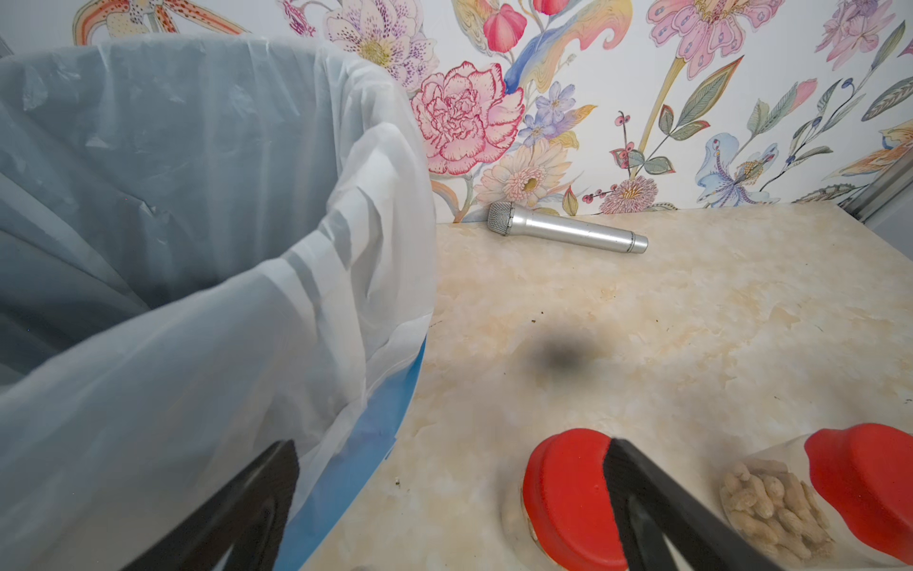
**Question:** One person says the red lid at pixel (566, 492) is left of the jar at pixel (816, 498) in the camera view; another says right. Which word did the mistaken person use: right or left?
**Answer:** right

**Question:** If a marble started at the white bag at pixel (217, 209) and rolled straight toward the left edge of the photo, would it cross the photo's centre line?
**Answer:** no

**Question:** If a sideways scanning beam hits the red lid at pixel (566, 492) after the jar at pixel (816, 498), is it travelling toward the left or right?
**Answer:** left

